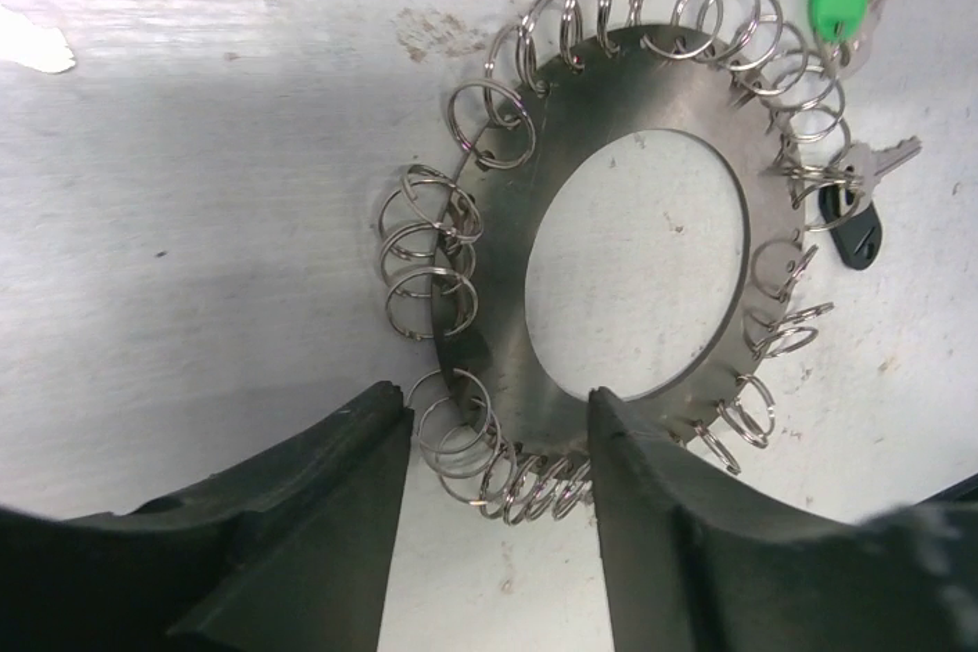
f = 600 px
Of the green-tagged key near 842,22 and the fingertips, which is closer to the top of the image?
the green-tagged key near 842,22
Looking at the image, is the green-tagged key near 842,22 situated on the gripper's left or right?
right
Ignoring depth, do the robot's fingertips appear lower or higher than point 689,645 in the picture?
higher
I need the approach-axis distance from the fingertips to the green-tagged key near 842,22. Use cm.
11.5
